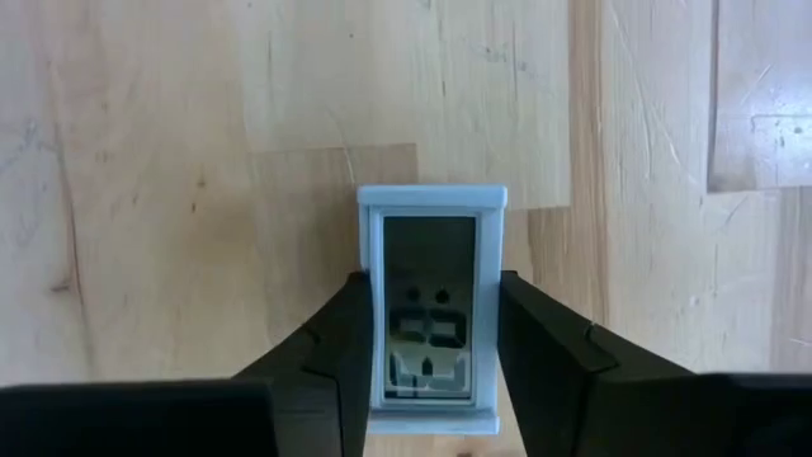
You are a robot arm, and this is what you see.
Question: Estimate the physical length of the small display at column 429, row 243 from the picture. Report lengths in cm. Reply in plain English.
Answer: A ruler laid along the small display at column 429, row 243 would read about 4.8 centimeters.

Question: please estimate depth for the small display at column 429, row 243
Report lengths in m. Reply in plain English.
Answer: The small display at column 429, row 243 sits 0.104 meters from the camera.

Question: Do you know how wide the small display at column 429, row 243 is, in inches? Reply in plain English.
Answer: Edge to edge, the small display at column 429, row 243 spans 0.9 inches.

